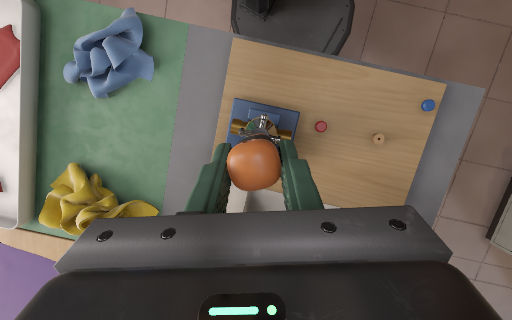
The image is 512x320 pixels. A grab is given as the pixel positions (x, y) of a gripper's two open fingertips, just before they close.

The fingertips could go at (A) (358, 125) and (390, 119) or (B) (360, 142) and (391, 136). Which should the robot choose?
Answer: B

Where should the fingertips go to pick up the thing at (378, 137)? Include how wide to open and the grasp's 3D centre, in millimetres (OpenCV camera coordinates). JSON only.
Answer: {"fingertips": [[372, 149], [378, 128]], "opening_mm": 45, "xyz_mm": [252, -45, 472]}

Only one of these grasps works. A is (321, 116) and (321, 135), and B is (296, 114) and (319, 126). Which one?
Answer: A

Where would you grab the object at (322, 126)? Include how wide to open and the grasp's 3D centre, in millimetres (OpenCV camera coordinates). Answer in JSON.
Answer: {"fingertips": [[315, 116], [326, 135]], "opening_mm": 47, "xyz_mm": [136, -71, 473]}

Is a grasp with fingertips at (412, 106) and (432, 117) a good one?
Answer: No

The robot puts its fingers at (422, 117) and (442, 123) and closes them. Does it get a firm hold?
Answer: No

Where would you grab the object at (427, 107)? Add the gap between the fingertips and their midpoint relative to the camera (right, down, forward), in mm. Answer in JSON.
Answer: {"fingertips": [[425, 91], [430, 118]], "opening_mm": 55, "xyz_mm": [349, -111, 456]}

